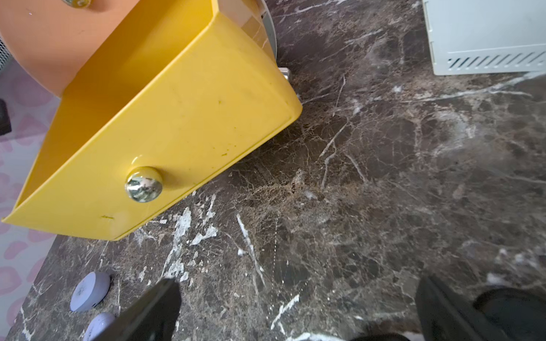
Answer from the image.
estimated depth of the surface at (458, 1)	5.8 inches
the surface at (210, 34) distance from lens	4.5 inches
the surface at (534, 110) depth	6.4 inches
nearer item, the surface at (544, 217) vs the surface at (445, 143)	the surface at (544, 217)
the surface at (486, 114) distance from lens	7.1 inches
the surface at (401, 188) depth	7.9 inches
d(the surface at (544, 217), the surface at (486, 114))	3.1 inches
